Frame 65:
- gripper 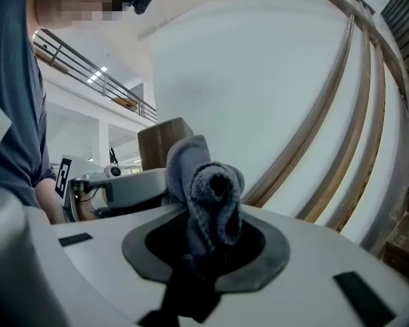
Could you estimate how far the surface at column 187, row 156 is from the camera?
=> 10.8 centimeters.
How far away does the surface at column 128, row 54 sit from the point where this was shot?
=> The camera is 282.7 centimeters from the surface at column 128, row 54.
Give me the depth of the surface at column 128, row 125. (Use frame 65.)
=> Maybe 255.9 centimeters.
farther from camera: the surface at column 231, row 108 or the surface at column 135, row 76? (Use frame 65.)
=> The surface at column 135, row 76 is the more distant one.
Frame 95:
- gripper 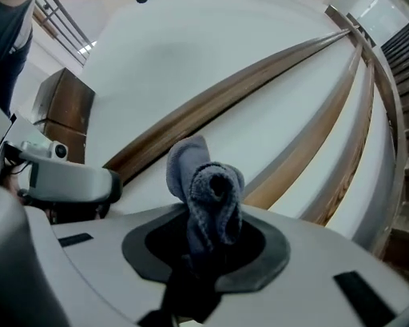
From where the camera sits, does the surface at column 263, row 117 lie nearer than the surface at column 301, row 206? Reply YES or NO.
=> NO
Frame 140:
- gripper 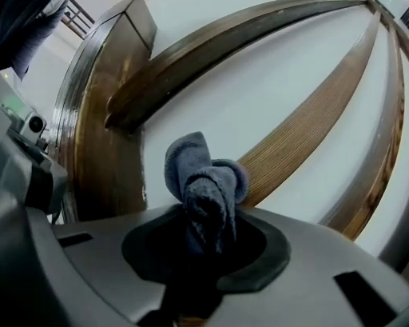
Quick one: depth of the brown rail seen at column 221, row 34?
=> The depth is 12.4 centimeters.
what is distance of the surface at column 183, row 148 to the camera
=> I'd estimate 11.1 centimeters.
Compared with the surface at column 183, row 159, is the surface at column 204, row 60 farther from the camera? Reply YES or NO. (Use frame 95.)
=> YES
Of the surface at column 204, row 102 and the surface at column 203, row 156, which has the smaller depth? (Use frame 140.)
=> The surface at column 203, row 156 is nearer.
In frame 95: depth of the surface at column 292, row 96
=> I'd say 29.0 centimeters.
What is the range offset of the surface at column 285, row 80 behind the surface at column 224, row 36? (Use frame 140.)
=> It's 4.8 centimeters farther away.
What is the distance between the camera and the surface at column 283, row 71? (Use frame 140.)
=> About 17.6 centimeters from the camera.
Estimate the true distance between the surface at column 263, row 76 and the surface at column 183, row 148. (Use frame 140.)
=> Roughly 21.8 centimeters in a straight line.
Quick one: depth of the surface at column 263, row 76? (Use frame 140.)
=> Estimated at 18.4 centimeters.
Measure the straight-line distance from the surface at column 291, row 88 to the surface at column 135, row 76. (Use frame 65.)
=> That's roughly 535.5 centimeters.
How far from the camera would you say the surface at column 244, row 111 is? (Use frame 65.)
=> Maybe 41.7 centimeters.
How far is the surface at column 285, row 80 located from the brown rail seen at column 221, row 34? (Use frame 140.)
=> Straight line: 15.6 centimeters.
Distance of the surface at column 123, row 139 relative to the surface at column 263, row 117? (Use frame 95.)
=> Around 38.1 centimeters, point to point.
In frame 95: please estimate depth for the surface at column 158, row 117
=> Maybe 28.3 centimeters.
